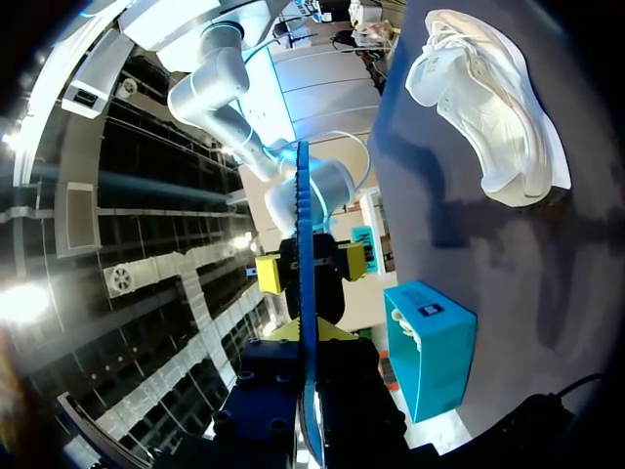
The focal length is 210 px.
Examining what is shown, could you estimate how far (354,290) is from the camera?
2.503m

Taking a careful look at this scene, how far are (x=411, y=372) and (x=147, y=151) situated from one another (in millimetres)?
6283

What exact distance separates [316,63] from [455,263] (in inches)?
107.54

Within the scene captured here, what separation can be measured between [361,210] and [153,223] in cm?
478.9

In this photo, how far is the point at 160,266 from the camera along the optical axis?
12.710ft

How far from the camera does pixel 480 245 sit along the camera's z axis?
0.283m

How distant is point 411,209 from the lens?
619 millimetres

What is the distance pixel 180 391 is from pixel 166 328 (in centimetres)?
167.1

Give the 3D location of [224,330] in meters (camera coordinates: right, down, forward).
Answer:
(-2.565, 2.701, 5.310)

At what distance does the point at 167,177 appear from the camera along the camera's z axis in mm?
4458

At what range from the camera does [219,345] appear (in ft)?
16.214

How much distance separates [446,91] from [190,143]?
7230 mm

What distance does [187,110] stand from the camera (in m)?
0.328

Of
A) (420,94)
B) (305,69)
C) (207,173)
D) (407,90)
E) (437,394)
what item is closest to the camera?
(420,94)

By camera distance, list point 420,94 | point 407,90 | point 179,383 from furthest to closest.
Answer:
point 179,383 → point 407,90 → point 420,94

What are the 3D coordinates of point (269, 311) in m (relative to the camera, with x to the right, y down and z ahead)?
(-1.642, 2.822, 7.678)

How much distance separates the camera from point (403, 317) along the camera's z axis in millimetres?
434

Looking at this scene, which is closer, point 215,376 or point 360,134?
point 360,134

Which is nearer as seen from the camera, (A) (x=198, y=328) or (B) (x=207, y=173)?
(A) (x=198, y=328)

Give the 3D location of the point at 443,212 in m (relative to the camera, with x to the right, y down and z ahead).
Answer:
(0.313, -0.063, 0.411)

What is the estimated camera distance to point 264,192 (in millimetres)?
2211

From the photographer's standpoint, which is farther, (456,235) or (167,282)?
(167,282)

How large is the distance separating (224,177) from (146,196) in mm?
3220
